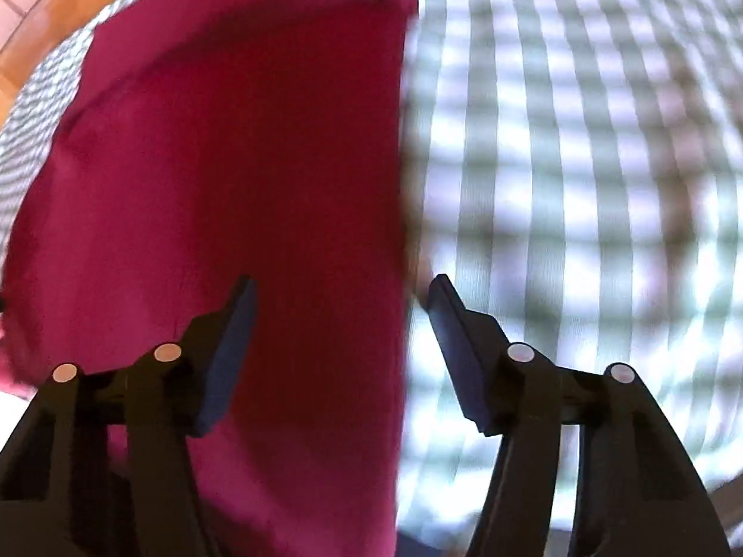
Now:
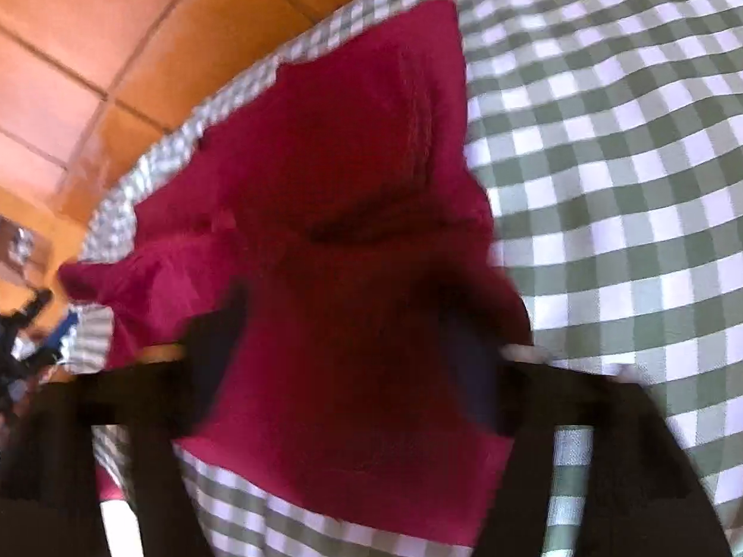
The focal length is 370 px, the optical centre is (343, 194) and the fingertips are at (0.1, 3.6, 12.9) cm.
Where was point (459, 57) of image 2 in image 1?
out of view
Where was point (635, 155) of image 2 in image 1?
[543, 21]
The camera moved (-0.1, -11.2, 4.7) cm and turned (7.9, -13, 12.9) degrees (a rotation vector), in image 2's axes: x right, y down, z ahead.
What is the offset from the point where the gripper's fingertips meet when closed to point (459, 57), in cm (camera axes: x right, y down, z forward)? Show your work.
Match in image 1: out of view, so can't triangulate
Estimated depth ≈ 20.9 cm
Right of the camera ≈ 7.2 cm
Down from the camera ≈ -8.4 cm
Offset = (right, down, depth) - fingertips = (7.2, -8.4, 20.9) - (0.1, 3.6, 12.9) = (7.1, -12.0, 8.0) cm
Between the fingers? no
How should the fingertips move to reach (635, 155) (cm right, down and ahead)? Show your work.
Match in image 1: (543, 21)
Lens distortion: too large to triangulate
Estimated depth ≈ 12.5 cm
Right of the camera ≈ 12.9 cm
Down from the camera ≈ -1.7 cm
Offset = (right, down, depth) - fingertips = (12.9, -1.7, 12.5) - (0.1, 3.6, 12.9) = (12.8, -5.3, -0.4) cm
Between the fingers? no
